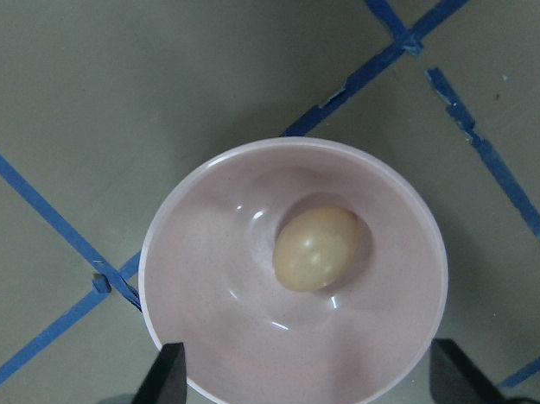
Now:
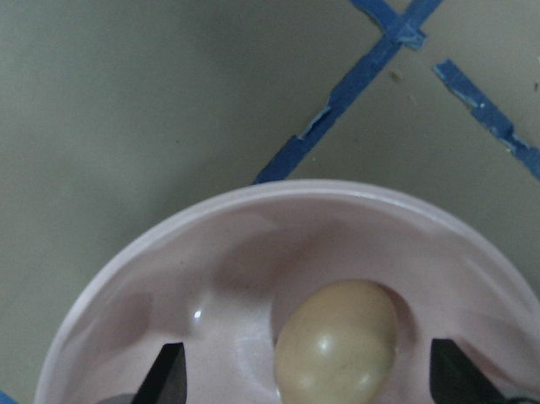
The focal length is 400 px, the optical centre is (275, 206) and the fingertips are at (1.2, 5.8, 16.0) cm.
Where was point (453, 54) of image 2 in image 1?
[440, 64]
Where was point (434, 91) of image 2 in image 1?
[422, 88]
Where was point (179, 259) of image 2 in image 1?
[228, 176]
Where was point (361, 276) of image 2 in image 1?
[345, 207]
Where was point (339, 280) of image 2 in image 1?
[328, 206]
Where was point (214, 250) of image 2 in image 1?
[251, 174]
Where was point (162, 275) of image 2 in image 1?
[217, 182]
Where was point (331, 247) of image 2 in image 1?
[328, 185]
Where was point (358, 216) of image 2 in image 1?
[348, 167]
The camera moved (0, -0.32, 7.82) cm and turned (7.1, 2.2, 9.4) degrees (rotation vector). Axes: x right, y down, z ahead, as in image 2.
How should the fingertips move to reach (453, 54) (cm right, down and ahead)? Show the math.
Match in image 1: (440, 64)
Lens distortion: small
With the camera's turn undone = (440, 64) rotated by (-7.1, -2.2, -9.4) degrees = (396, 97)
Parallax in x = 396 - 453 = -57 px
Pixels from centre = 396 - 275 = 121 px
Depth = (focal length * move right - pixels from centre * move ahead) / parallax = (400 * 0 - 121 * 7.82) / (-57) = (0 - 946.22) / (-57) = -946.22 / (-57) = 16.6 cm
Right of the camera = (x - centre x) * depth / focal length = (453 - 275) * 16.6 / 400 = 7.4 cm
Down from the camera = (y - centre y) * depth / focal length = (54 - 206) * 16.6 / 400 = -6.3 cm
Offset = (right, down, depth) - fingertips = (7.4, -6.3, 16.6) - (1.2, 5.8, 16.0) = (6.2, -12.1, 0.6) cm
Would closing now pinch that exact spot? no
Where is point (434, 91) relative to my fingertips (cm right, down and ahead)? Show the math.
Match in image 1: (422, 88)
Lens distortion: small
With the camera's turn undone = (422, 88) rotated by (-7.1, -2.2, -9.4) degrees = (384, 121)
Parallax in x = 384 - 434 = -50 px
Pixels from centre = 384 - 275 = 109 px
Depth = (focal length * move right - pixels from centre * move ahead) / parallax = (400 * 0 - 109 * 7.82) / (-50) = (0 - 852.38) / (-50) = -852.38 / (-50) = 17.0 cm
Right of the camera = (x - centre x) * depth / focal length = (434 - 275) * 17.0 / 400 = 6.8 cm
Down from the camera = (y - centre y) * depth / focal length = (91 - 206) * 17.0 / 400 = -4.9 cm
Offset = (right, down, depth) - fingertips = (6.8, -4.9, 17.0) - (1.2, 5.8, 16.0) = (5.6, -10.7, 1.0) cm
Would closing now pinch that exact spot? no
